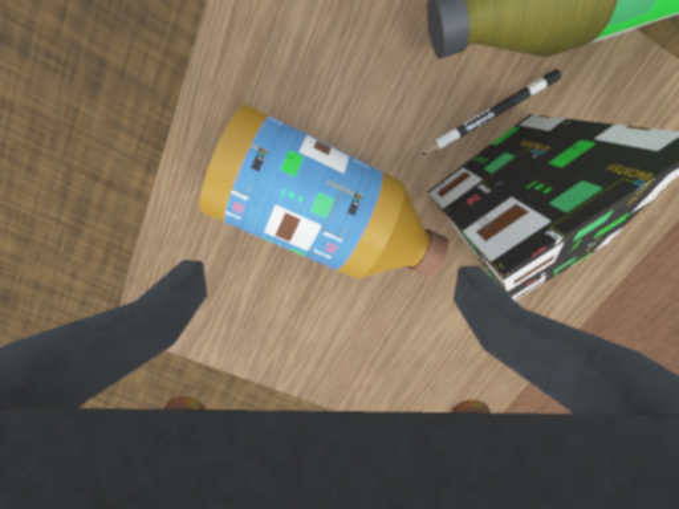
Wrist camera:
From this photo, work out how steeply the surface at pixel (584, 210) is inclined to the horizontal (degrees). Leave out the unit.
90

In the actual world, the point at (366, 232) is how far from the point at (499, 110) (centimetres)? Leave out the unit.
12.5

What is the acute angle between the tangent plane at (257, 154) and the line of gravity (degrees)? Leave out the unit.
58

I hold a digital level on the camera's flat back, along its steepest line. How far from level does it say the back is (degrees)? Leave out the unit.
24

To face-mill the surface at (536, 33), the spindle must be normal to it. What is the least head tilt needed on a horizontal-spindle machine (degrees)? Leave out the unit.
38

